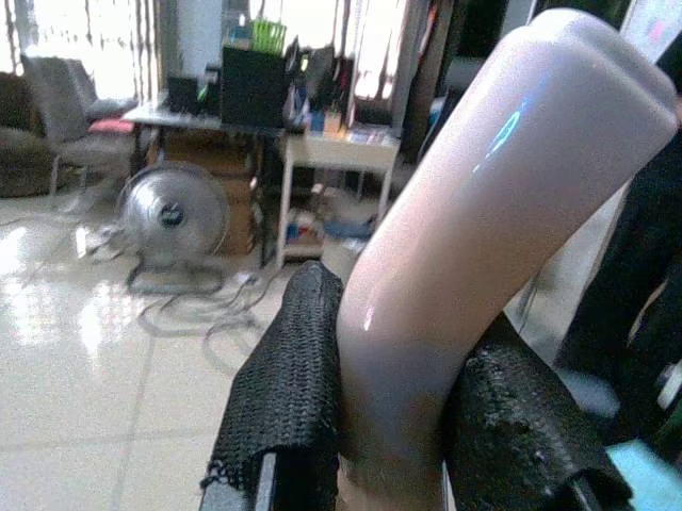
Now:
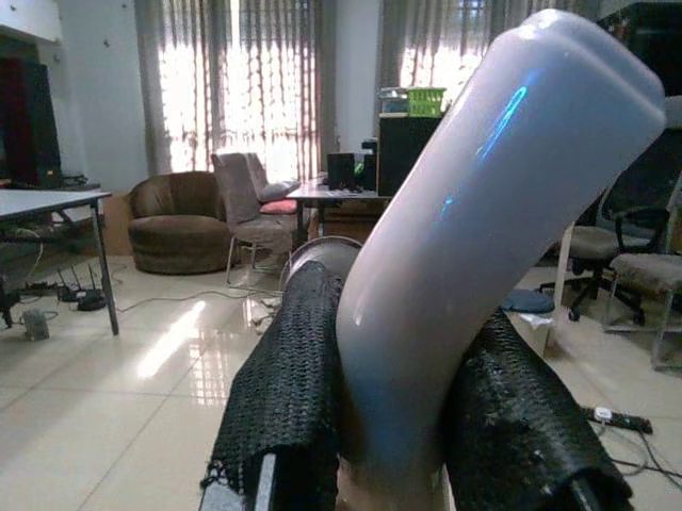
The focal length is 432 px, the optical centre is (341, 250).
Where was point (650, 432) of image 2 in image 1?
hidden
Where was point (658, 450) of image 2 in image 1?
hidden
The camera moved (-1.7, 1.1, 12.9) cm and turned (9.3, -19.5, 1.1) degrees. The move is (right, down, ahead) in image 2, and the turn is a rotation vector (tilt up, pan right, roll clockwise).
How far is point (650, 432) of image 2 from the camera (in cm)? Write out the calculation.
In image 1: hidden, so can't triangulate
Depth by eye ≈ 126.7 cm
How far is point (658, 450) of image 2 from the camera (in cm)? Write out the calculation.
In image 1: hidden, so can't triangulate
Depth by eye ≈ 119.9 cm
